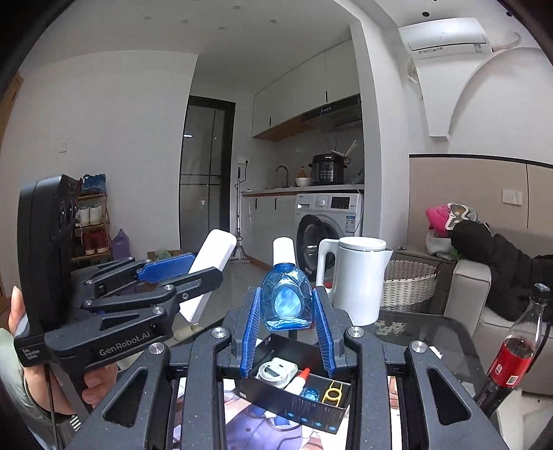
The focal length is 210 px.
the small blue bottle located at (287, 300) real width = 27 millimetres
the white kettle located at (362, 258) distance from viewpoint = 493 millimetres
